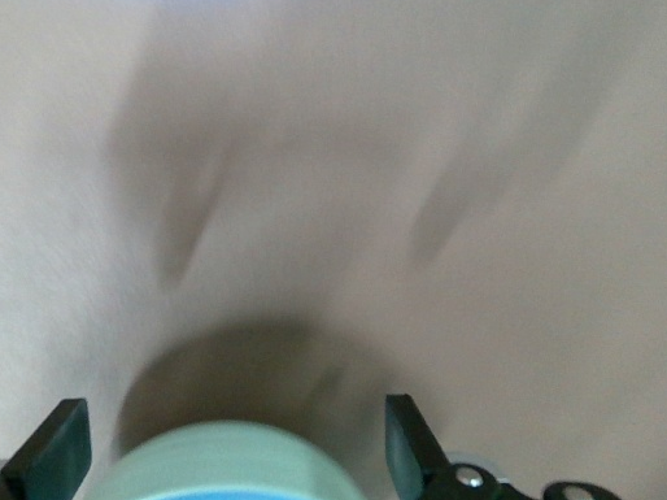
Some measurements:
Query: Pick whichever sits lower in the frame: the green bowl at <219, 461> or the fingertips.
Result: the green bowl at <219, 461>
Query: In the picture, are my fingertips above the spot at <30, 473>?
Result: yes
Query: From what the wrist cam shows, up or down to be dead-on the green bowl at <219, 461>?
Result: down
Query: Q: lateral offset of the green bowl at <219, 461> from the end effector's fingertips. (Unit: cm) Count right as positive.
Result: -0.6
